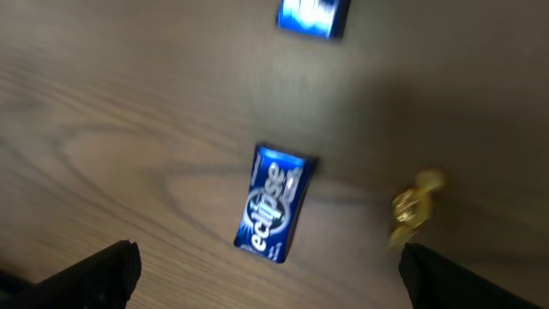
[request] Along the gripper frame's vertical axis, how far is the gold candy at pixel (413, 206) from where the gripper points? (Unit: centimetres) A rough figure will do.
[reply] down 3 centimeters
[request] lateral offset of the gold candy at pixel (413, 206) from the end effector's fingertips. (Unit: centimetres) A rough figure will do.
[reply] right 8 centimeters
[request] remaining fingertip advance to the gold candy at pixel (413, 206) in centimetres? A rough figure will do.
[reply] 6 centimeters
